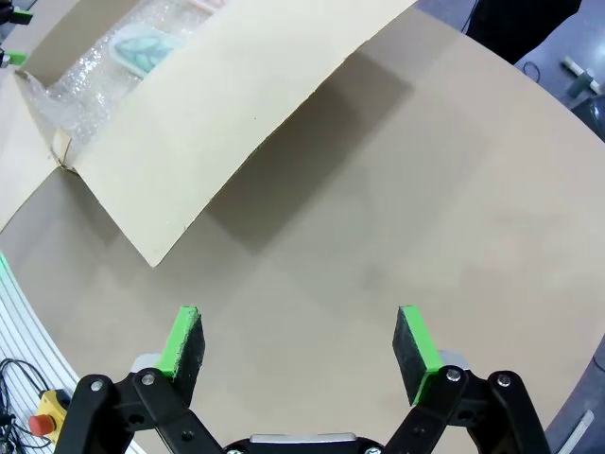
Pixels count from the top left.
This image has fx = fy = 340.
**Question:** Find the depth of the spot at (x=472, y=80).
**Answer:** In this image, the depth of the spot at (x=472, y=80) is roughly 12.2 inches.

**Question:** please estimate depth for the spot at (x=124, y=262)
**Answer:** In camera coordinates, the spot at (x=124, y=262) has a depth of 13.0 inches.

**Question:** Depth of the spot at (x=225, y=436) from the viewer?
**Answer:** The camera is separated from the spot at (x=225, y=436) by 11.2 inches.

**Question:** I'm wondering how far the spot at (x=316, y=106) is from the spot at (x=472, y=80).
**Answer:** The 3D distance between the spot at (x=472, y=80) and the spot at (x=316, y=106) comes to 6.8 inches.

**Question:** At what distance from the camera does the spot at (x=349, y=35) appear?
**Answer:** The spot at (x=349, y=35) lies at roughly 9.1 inches from the camera.

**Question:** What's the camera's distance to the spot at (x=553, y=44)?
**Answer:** Measured from the camera, the spot at (x=553, y=44) is 42.0 inches away.

